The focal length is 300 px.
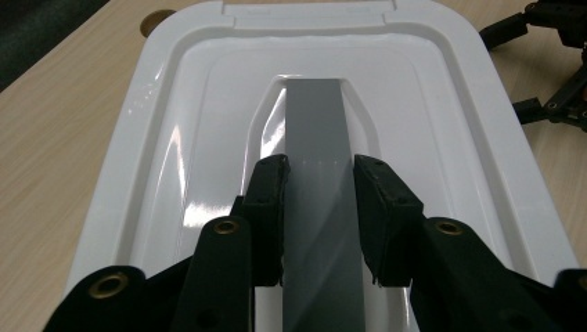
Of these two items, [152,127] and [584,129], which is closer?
[152,127]

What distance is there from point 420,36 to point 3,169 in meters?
0.361

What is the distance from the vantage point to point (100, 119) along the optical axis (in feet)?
0.965

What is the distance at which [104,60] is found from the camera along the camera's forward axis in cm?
32.7

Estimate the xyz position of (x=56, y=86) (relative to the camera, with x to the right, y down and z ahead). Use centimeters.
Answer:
(-25.0, -8.4, 31.3)

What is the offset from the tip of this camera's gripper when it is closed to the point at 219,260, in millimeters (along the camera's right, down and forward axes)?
(-24, 11, -56)

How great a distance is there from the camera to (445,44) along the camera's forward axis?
151 mm

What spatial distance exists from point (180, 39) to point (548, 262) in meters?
0.177

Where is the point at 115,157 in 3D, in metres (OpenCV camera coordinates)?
(-0.078, -0.004, 0.131)

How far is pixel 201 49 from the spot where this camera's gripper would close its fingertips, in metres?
0.103

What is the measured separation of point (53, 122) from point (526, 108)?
0.429m

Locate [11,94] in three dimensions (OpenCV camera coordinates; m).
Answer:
(-0.293, -0.075, 0.311)

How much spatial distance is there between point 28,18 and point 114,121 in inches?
59.92

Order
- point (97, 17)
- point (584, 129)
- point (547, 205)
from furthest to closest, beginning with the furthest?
point (97, 17) > point (584, 129) > point (547, 205)

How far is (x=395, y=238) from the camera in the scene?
73 millimetres

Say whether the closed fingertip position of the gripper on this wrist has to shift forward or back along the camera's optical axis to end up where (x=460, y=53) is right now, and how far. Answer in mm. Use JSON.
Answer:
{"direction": "forward", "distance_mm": 31}

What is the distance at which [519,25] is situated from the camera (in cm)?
27.8

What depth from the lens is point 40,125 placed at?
11.56 inches

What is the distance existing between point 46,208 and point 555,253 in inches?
13.33

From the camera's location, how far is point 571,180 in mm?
251

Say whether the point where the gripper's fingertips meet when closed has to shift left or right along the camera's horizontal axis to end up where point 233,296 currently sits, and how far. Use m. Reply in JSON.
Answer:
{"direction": "left", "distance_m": 0.019}

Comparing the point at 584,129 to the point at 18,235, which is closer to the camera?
the point at 584,129

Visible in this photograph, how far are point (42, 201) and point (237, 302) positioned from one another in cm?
30.0

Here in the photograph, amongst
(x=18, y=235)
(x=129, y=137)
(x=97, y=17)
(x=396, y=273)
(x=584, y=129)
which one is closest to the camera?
(x=396, y=273)

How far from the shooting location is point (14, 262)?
0.240 metres

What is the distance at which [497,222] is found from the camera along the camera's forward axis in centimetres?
10.2

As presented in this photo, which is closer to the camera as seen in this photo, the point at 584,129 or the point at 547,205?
the point at 547,205
